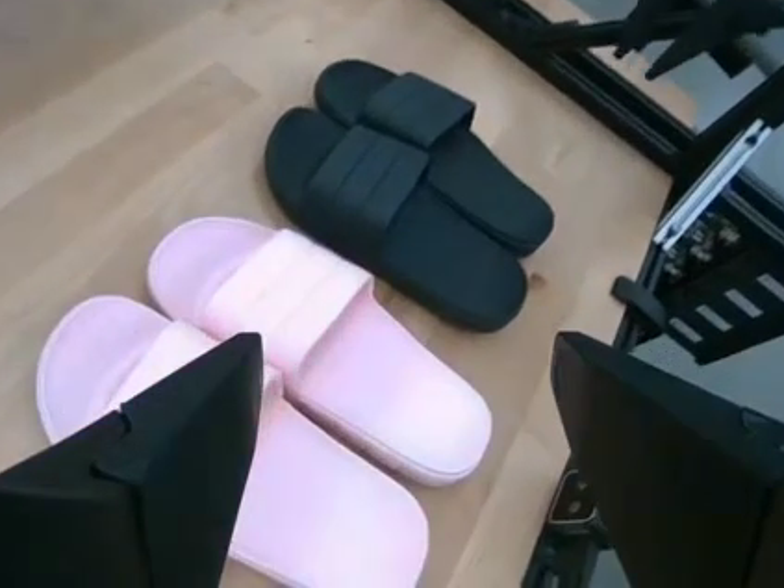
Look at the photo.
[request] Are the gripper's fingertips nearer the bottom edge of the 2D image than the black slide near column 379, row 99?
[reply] yes
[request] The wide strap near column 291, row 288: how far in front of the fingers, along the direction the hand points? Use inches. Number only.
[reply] 9.9
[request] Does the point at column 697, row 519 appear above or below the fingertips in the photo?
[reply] below
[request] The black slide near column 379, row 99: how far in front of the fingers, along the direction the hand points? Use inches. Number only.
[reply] 16.2
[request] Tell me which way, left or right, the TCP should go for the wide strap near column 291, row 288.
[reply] left
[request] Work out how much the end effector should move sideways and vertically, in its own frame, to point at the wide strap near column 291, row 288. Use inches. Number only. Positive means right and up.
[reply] (-2.1, -3.6)
